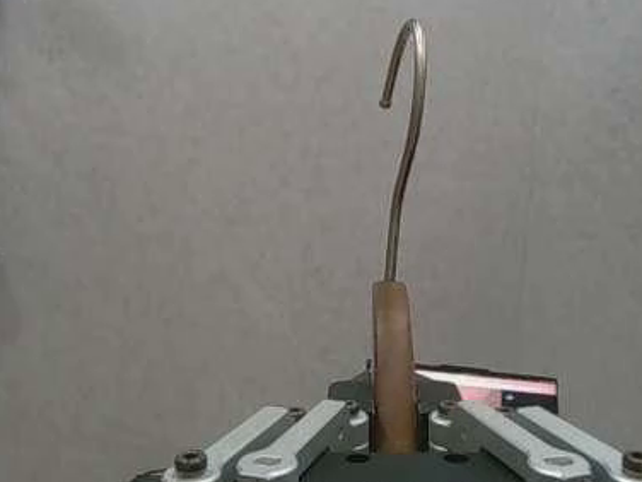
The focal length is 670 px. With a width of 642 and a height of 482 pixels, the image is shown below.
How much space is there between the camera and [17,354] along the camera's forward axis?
1325 mm

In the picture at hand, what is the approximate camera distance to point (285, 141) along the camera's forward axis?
136.9 cm

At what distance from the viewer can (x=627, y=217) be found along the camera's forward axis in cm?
134.3

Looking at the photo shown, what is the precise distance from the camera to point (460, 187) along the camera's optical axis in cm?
135.4

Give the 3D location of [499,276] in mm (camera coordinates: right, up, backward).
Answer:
(361, -71, -1332)

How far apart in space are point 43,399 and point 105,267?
276 millimetres

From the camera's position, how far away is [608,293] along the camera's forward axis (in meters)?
1.325

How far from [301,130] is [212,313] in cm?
40.8

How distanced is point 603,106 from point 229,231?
81.8 cm

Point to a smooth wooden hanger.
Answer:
[395, 364]

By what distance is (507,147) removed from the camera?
1363mm

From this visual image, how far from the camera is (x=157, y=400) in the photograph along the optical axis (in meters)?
1.311

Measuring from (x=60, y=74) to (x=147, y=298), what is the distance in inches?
19.46

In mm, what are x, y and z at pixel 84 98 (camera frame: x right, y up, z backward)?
(-478, 290, -1384)

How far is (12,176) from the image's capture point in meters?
1.367
